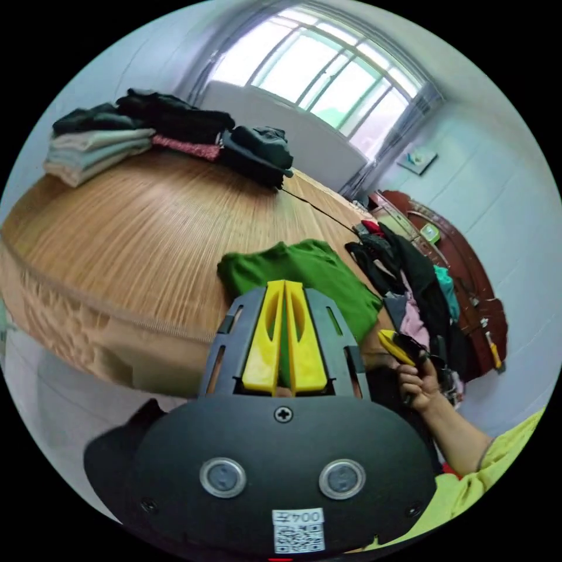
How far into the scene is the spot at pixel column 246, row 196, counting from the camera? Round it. 54 cm.
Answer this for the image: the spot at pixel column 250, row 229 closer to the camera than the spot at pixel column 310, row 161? Yes.
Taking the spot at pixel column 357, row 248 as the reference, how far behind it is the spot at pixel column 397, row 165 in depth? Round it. 110 cm.
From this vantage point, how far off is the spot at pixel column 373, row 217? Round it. 188 cm.
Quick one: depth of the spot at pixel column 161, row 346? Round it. 19 cm.
